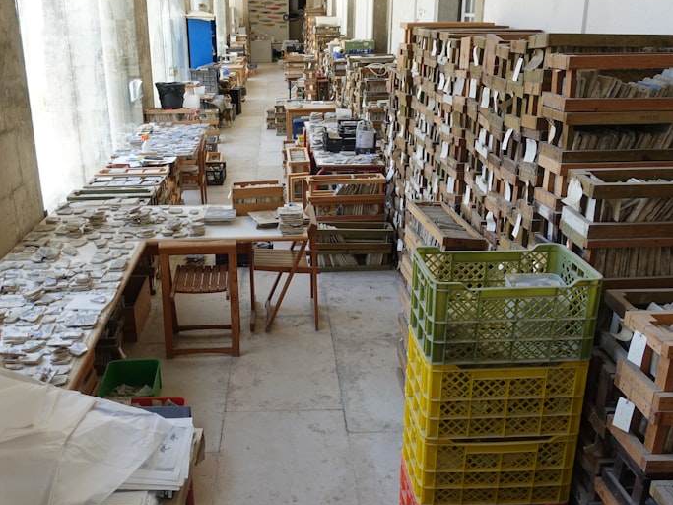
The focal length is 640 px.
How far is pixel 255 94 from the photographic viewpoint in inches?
917

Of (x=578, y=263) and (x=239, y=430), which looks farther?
(x=239, y=430)

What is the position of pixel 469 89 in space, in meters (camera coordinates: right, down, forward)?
(1.01, -1.25, 4.94)

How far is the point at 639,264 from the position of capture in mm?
3065

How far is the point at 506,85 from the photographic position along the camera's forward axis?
402 cm

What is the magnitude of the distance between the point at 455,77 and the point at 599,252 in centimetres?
263

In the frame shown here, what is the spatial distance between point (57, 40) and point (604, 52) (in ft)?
22.5

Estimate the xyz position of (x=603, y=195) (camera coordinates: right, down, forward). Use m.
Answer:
(1.17, -0.25, 2.89)

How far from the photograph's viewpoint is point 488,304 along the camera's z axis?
2.80 meters

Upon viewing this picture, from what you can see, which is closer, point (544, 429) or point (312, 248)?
point (544, 429)

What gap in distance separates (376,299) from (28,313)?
12.5 ft

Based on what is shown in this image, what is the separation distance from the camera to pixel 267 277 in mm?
7690

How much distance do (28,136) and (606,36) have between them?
17.3ft

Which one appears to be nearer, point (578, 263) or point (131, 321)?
point (578, 263)

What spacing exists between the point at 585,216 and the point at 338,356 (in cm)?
330

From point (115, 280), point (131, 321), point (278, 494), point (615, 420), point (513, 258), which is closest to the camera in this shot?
point (615, 420)

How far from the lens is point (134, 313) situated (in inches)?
240

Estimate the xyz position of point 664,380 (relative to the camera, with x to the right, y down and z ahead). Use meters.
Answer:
(1.17, 0.46, 2.40)

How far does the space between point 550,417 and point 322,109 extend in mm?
10859

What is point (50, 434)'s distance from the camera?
8.78 feet

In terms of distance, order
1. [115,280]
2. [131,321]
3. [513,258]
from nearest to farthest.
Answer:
[513,258] < [115,280] < [131,321]

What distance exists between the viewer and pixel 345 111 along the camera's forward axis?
1139 centimetres

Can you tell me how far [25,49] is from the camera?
6.84 metres
